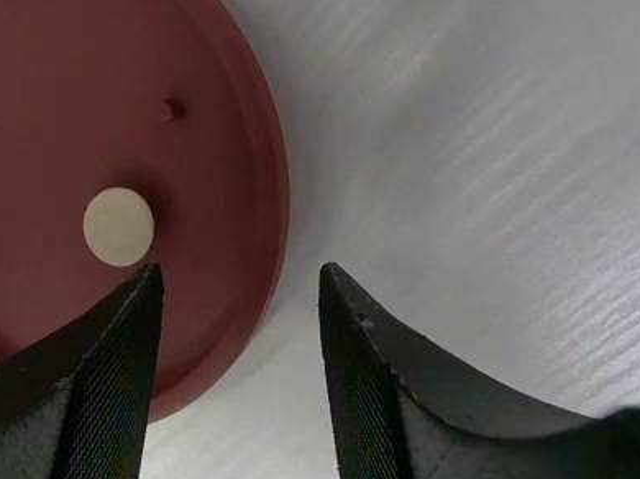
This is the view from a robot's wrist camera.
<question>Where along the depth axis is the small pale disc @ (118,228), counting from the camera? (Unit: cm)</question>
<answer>16.8 centimetres</answer>
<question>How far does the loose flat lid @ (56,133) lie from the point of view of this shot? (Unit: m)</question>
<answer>0.173 metres</answer>
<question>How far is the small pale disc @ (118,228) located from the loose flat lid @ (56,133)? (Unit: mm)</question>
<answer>34 millimetres</answer>
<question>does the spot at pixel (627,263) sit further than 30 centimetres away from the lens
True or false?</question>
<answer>false</answer>
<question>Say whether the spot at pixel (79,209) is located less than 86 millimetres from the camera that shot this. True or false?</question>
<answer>false</answer>
